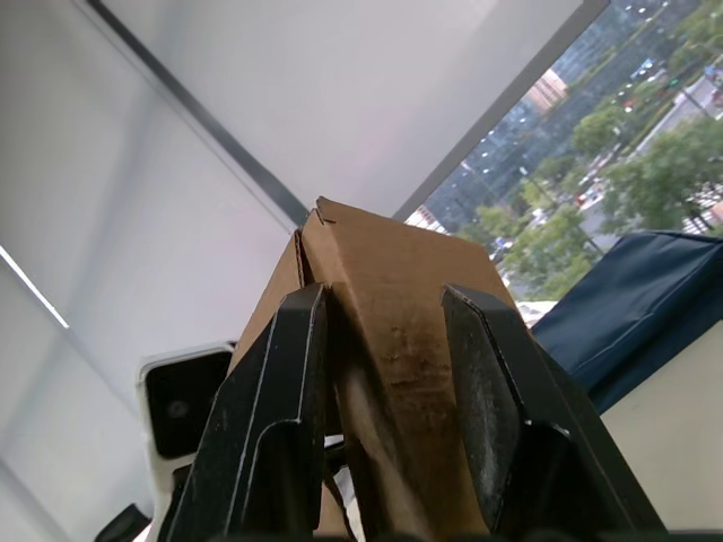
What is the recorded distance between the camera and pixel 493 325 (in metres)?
0.074

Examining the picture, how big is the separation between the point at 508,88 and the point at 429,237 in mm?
911

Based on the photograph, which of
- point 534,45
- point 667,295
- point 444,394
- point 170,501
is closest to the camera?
point 444,394

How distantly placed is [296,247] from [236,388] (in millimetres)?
62

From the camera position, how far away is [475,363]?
7.6cm

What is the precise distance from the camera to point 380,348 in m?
0.092

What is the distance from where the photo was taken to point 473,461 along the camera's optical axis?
74 mm

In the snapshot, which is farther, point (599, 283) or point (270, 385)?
point (599, 283)

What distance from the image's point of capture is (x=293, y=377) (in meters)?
0.065

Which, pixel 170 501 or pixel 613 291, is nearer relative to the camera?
pixel 170 501

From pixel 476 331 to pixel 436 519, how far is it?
33mm

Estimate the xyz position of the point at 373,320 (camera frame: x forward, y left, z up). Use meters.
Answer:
(0.097, -0.003, -0.010)

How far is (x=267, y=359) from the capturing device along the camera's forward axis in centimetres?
6.8

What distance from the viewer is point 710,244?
0.440m

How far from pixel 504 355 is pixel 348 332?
39 mm

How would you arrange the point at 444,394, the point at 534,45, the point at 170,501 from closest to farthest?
1. the point at 444,394
2. the point at 170,501
3. the point at 534,45

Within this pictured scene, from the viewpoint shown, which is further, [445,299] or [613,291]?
[613,291]

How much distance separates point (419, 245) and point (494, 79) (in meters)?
0.901

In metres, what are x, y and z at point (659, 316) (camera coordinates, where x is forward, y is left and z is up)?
(0.432, -0.294, -0.044)

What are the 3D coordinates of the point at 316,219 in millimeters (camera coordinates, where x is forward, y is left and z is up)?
(114, 12, 14)

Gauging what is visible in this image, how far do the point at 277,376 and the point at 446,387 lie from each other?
42 millimetres

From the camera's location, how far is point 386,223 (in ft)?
0.406

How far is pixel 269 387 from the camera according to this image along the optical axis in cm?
6.4
